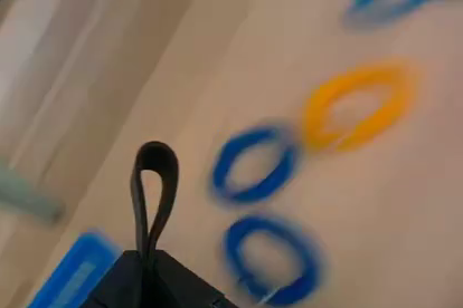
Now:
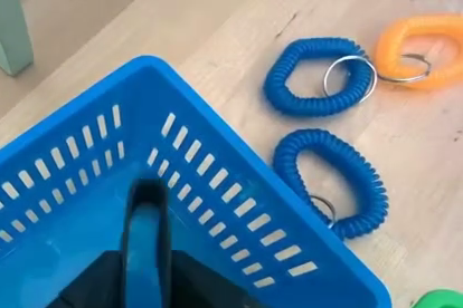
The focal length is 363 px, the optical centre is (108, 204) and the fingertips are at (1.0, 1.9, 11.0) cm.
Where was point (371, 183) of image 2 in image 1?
[307, 249]
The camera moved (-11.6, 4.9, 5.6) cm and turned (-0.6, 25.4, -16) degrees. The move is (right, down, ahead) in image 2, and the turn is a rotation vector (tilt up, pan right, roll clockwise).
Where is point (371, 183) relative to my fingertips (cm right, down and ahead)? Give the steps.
In image 1: (307, 249)
Lens distortion: small
With the camera's turn undone = (307, 249) rotated by (0.6, -25.4, 16) degrees = (114, 266)
Shift in x = 114 - 371 = -257 px
Pixels from centre = 114 - 108 = 6 px
Depth = (focal length * move right - pixels from centre * move ahead) / shift = (363 * (-11.6) - 6 * 5.6) / (-257) = (-4210.8 - 33.6) / (-257) = -4244.4 / (-257) = 16.5 cm
Right of the camera: about 12.1 cm
Down from the camera: about -1.0 cm
From the fingertips = (right, down, depth) - fingertips = (12.1, -1.0, 16.5) - (1.0, 1.9, 11.0) = (11.1, -2.9, 5.5) cm
Between the fingers? no
